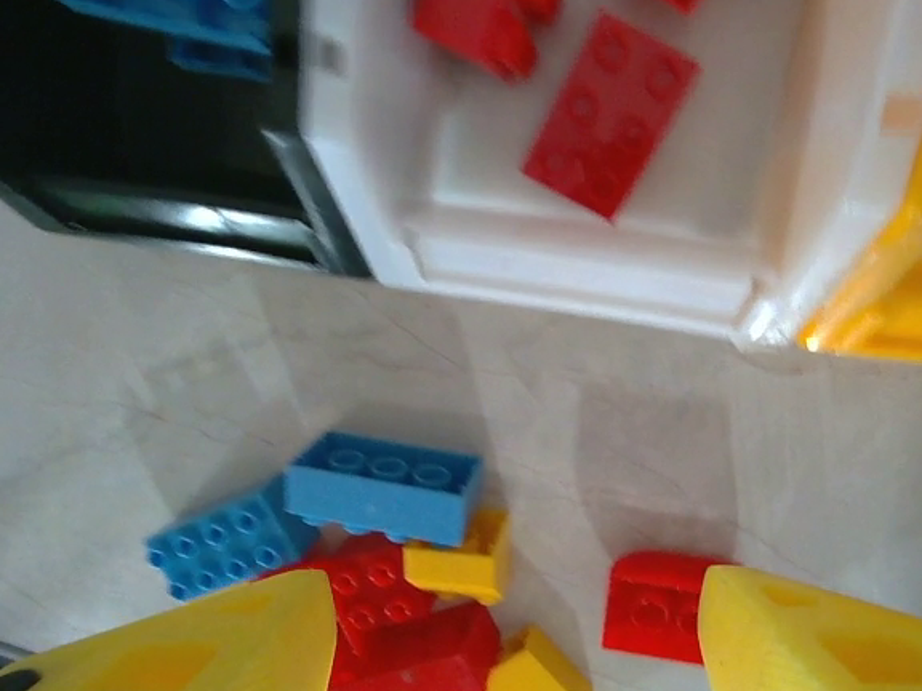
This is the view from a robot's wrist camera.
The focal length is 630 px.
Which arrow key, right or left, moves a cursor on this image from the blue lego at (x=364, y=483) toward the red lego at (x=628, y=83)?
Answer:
Right
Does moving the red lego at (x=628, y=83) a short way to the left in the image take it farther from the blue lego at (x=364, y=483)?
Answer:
No
